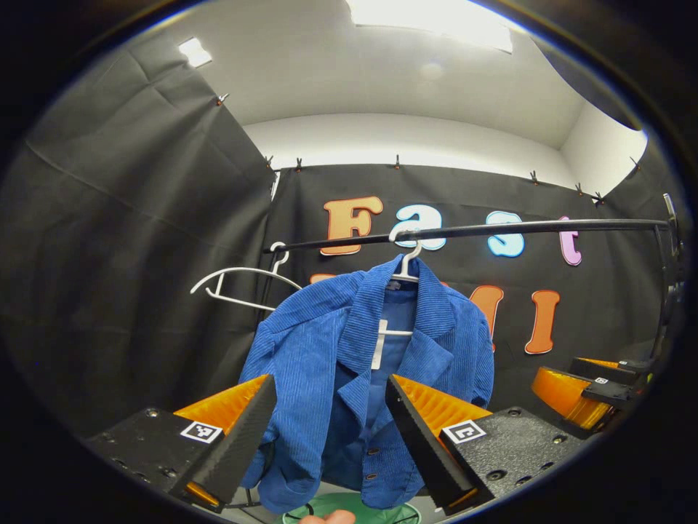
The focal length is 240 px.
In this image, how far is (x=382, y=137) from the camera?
5.832ft

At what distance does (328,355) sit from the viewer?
273mm

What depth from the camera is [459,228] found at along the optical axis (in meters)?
0.323

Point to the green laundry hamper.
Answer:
(353, 505)

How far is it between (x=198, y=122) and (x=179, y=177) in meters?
0.271

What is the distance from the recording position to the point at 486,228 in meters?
0.301

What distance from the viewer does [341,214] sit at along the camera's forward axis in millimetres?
1041

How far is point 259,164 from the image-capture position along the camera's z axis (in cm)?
105.7

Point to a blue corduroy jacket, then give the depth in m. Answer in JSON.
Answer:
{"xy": [336, 364], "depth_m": 0.282}

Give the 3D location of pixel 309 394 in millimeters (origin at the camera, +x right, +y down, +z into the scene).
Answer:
(-46, 186, 241)

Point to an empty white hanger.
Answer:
(238, 284)

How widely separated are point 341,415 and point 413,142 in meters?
2.106

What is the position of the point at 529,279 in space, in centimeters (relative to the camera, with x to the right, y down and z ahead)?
(74.9, 7.6, 74.4)

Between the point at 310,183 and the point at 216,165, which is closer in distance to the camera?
the point at 216,165

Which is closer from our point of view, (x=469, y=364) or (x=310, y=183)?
(x=469, y=364)

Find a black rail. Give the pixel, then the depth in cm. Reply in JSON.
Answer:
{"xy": [525, 229], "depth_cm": 26.4}

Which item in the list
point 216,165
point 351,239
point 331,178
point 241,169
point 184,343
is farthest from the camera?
point 331,178

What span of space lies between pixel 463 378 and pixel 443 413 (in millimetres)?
261

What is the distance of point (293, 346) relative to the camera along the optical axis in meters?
0.290

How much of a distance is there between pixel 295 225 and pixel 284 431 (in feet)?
3.318

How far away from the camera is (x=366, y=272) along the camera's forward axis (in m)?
0.347
